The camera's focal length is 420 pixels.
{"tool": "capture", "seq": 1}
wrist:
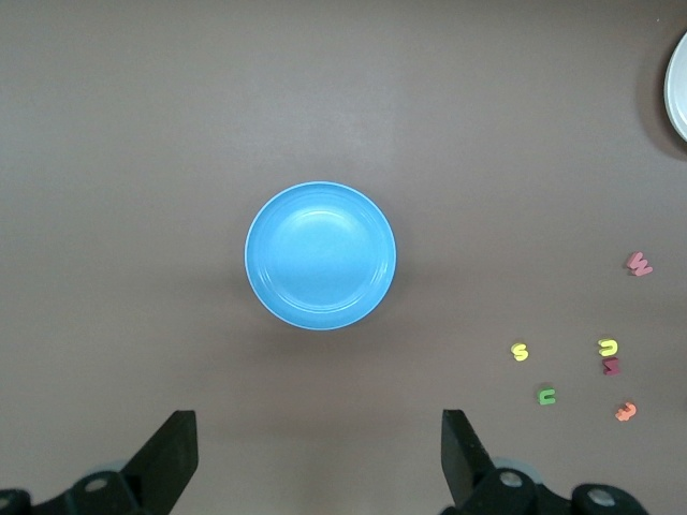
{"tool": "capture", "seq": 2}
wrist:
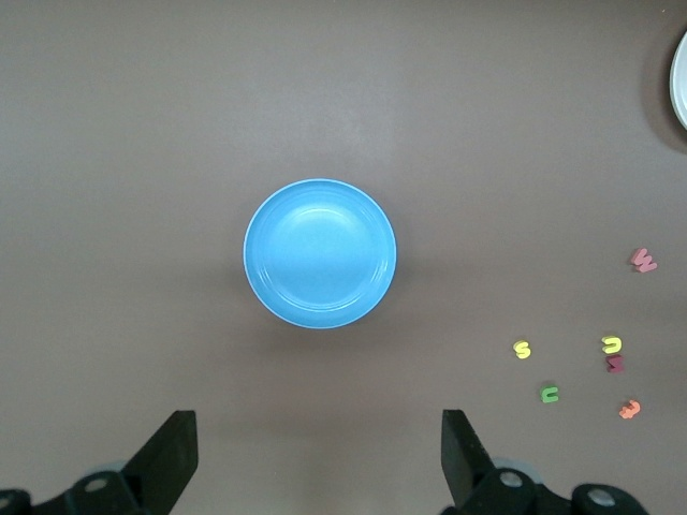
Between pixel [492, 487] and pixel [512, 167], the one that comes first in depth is pixel [492, 487].
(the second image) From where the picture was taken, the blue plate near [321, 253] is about 22.1 inches away.
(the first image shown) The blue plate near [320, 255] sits 22.3 inches from the camera.
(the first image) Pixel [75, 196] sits 21.4 inches from the camera.
